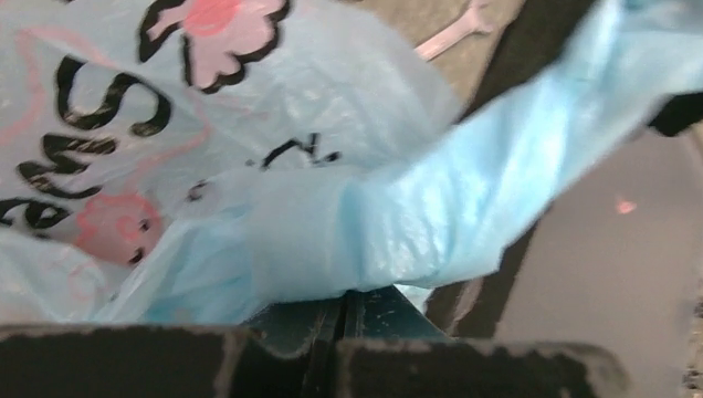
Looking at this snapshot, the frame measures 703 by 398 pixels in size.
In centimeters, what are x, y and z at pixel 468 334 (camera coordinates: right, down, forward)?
(10.7, 12.3, 43.2)

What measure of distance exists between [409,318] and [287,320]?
2.1 cm

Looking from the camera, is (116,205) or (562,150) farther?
(116,205)

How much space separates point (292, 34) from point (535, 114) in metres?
0.072

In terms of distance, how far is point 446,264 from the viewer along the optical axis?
0.314ft

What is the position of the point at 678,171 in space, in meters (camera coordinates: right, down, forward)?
(0.541, -0.044, 0.756)

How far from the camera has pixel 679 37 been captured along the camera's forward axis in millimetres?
82

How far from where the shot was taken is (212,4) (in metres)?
0.136

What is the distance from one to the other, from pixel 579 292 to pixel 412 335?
1.776 ft

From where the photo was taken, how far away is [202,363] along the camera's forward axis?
0.033 m

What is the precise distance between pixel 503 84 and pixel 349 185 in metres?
0.039

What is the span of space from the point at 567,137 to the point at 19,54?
5.86 inches

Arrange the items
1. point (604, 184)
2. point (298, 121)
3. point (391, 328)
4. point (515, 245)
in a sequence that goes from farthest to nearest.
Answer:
point (604, 184) → point (515, 245) → point (298, 121) → point (391, 328)

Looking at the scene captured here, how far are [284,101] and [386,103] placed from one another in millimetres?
28

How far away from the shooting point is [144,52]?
0.137m

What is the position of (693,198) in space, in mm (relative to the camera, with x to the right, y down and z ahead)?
(582, -1, 776)

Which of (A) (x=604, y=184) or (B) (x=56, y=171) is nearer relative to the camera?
(B) (x=56, y=171)

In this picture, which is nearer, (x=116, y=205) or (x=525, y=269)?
(x=116, y=205)

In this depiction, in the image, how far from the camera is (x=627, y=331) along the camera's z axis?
1.945ft

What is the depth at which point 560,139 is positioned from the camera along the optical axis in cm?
9.2

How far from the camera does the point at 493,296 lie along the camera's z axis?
0.458m

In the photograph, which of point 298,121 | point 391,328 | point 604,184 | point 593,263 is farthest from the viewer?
point 604,184

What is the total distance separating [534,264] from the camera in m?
0.502
